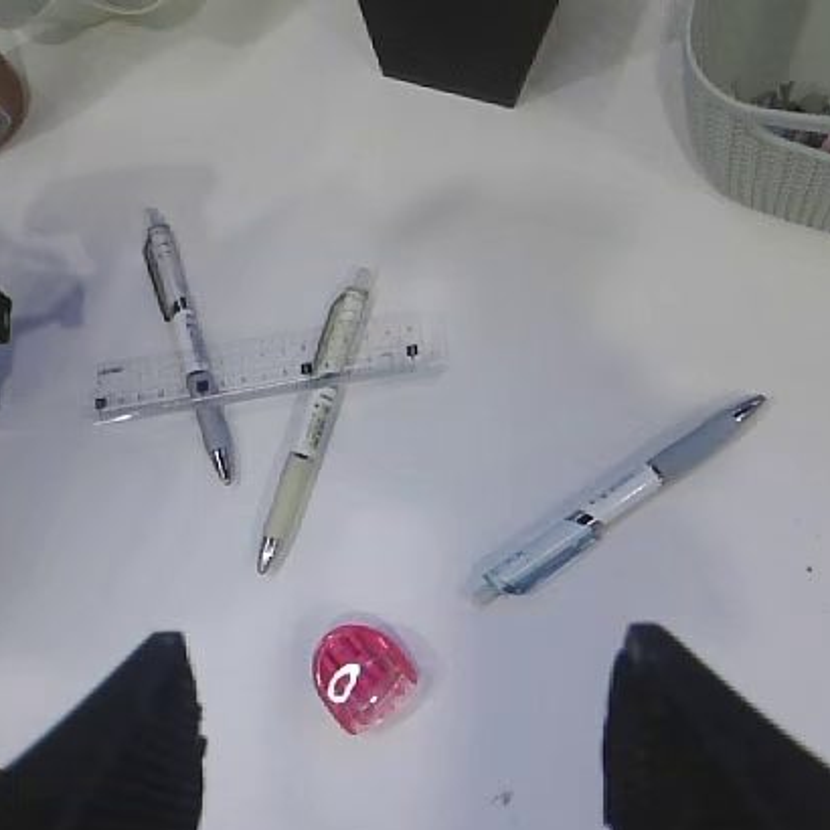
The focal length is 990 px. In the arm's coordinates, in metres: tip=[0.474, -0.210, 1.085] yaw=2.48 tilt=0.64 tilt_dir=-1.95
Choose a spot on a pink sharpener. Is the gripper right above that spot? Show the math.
Pink sharpener: pixel (367, 681)
Spot straight below the gripper: (532, 638)
Offset right in the image ≈ -0.066 m
Offset up in the image ≈ -0.016 m
Image right, in the arm's axes = (cos(yaw), sin(yaw)) = (cos(2.48), sin(2.48)) = (-0.789, 0.614)
Image up, in the arm's axes = (-sin(yaw), cos(yaw)) = (-0.614, -0.789)
Move = offset right × image right + offset up × image up = -0.066 × (-0.789, 0.614) + (-0.016) × (-0.614, -0.789) = (0.062, -0.028) m
Target = tip + move = (0.474, -0.210) + (0.062, -0.028) = (0.536, -0.238) m
Length of the move = √(0.062² + (-0.028)²) = 0.068 m
Lined up (within 0.02 m)? 0.068 ≥ 0.02, so no
